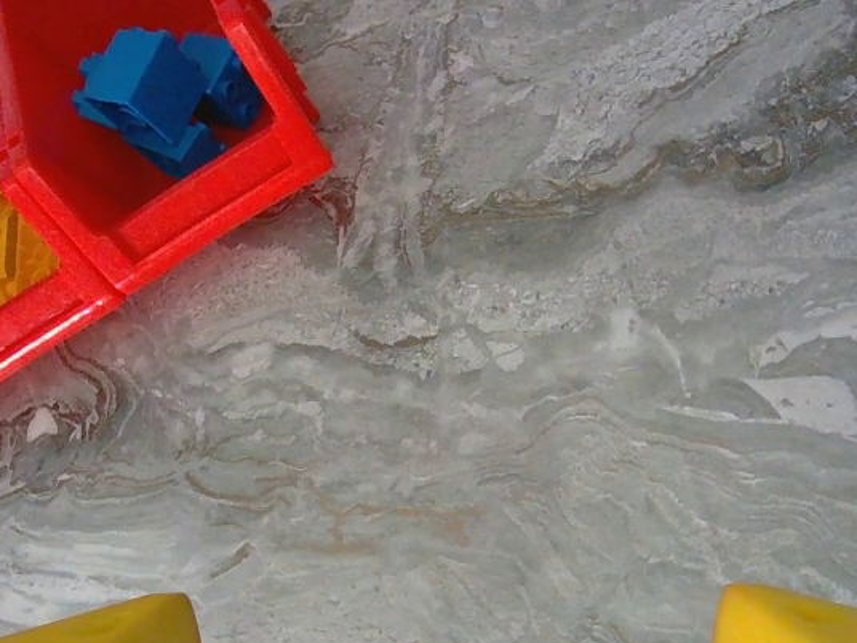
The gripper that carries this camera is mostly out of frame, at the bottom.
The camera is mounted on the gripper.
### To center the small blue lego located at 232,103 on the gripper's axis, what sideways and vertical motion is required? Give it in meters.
0.112 m to the left and 0.067 m up.

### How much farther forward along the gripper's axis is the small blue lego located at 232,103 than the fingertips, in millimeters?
283 mm.

